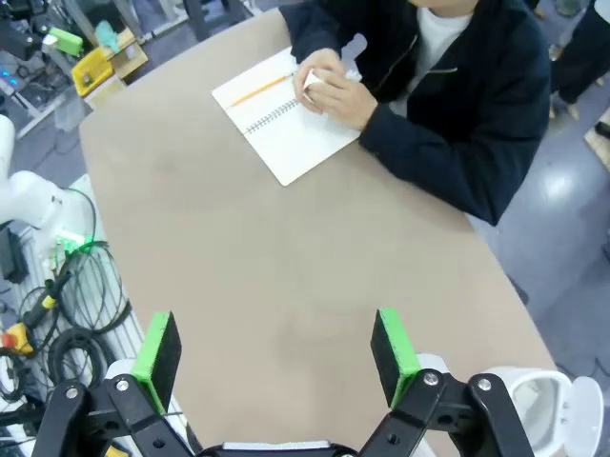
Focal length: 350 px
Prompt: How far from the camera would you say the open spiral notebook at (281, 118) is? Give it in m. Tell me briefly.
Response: 0.641 m from the camera.

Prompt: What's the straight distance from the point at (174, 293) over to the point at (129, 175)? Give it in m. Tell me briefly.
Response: Around 0.273 m, point to point.

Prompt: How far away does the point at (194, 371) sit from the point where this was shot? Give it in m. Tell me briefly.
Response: Maybe 0.531 m.

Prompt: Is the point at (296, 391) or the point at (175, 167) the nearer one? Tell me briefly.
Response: The point at (296, 391) is nearer the lens.

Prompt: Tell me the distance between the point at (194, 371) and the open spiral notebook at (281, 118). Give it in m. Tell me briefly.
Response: About 0.486 m.

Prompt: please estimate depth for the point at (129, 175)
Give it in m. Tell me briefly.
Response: Maybe 0.645 m.

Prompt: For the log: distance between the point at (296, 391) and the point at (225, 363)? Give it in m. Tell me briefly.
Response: Around 0.125 m, point to point.

